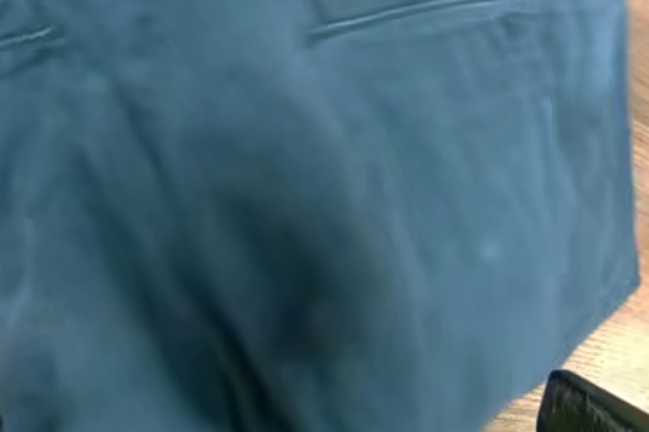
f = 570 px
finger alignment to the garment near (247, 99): left by 1cm and up by 2cm
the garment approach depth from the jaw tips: 11cm
